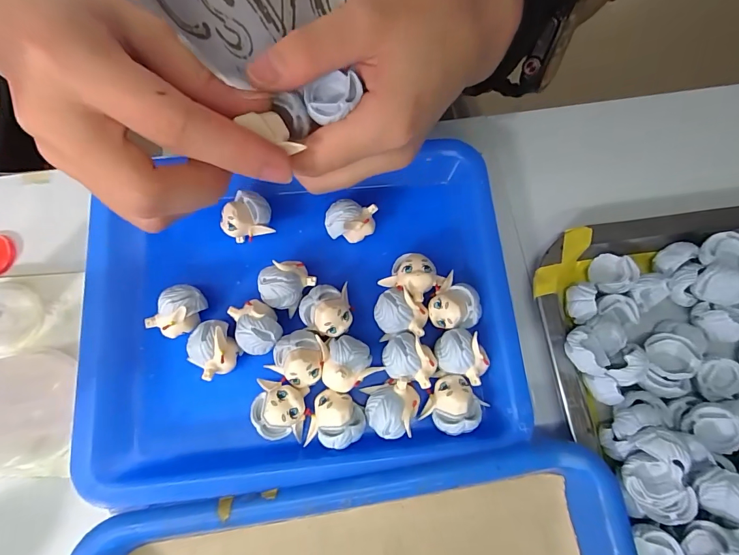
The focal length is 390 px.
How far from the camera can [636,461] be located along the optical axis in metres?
0.182

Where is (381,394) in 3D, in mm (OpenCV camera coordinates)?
(6, 59, 196)

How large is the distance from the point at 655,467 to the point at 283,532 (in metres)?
0.183

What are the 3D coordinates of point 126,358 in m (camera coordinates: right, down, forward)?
(-0.129, 0.043, 0.208)

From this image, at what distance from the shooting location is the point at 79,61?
118mm

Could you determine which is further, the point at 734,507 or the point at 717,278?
the point at 717,278

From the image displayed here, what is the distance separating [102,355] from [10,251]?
97 mm

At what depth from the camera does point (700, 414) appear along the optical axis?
191 mm

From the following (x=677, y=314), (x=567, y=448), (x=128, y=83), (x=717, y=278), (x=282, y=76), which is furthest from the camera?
(x=677, y=314)

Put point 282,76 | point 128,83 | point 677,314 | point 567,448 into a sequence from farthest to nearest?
point 677,314 > point 567,448 > point 282,76 > point 128,83

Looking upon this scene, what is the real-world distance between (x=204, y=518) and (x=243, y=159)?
0.512ft

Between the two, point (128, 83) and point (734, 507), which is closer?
point (128, 83)

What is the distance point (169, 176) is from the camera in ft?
0.442

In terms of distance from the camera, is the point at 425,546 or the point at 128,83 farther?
the point at 425,546

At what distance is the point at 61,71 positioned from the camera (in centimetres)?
11.8

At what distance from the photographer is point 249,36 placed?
21.4 cm

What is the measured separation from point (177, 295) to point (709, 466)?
0.894 ft

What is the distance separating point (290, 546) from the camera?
19.4 centimetres

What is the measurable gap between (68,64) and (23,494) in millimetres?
214

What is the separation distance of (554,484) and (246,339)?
17.4 cm

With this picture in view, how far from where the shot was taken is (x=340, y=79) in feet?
0.547

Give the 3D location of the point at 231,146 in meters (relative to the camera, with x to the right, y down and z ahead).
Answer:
(-0.049, -0.046, 0.138)

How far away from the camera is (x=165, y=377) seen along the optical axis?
21.2 centimetres
